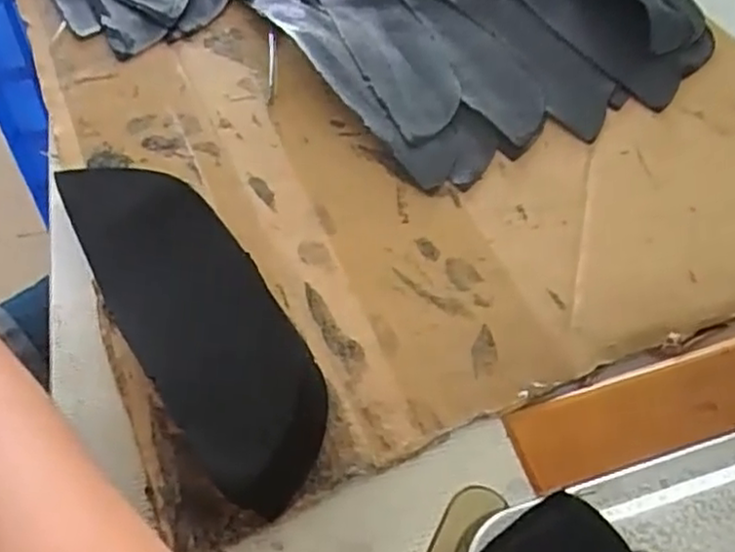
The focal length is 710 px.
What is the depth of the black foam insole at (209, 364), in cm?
25.1
